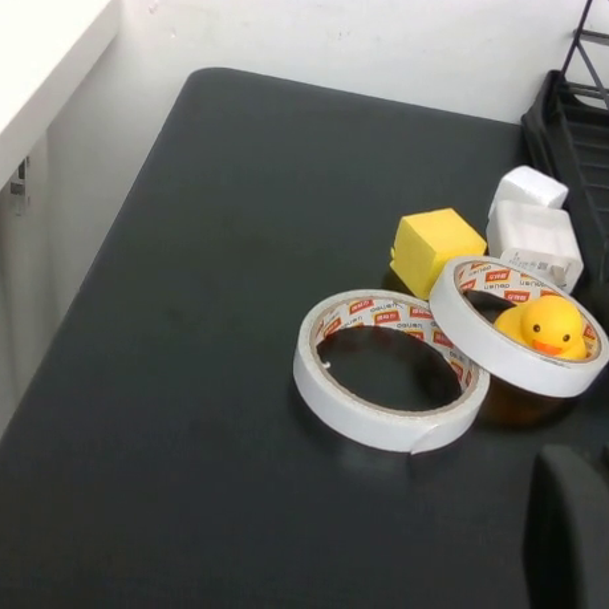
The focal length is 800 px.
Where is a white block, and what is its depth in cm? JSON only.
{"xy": [528, 236], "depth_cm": 47.6}
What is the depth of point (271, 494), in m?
0.341
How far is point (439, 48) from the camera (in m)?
0.654
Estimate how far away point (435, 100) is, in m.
0.680
